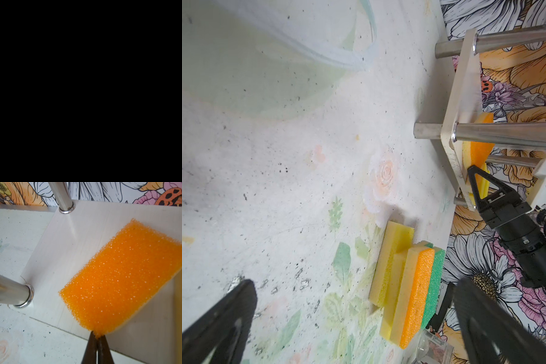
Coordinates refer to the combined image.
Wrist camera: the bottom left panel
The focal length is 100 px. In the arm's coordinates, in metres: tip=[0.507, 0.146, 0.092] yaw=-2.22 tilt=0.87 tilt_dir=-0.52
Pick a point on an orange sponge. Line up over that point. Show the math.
Orange sponge: pixel (124, 279)
Going straight down, the gripper lands at: (100, 333)
Gap right in the image: about 0.027 m
Gap up in the image: about 0.047 m
Image right, in the arm's axes = (cos(yaw), sin(yaw)) = (cos(-2.22), sin(-2.22)) = (-0.605, -0.797)
Image up, in the arm's axes = (-sin(yaw), cos(yaw)) = (0.797, -0.605)
Move = gap right * image right + gap up * image up = 0.027 * (-0.605, -0.797) + 0.047 * (0.797, -0.605) = (0.021, -0.050) m
New position = tip + move = (0.507, 0.146) + (0.021, -0.050) = (0.528, 0.096) m
Length of the move = sqrt(0.021^2 + (-0.050)^2) = 0.054 m
Lined up to begin with (within 0.02 m)? 0.054 >= 0.02, so no
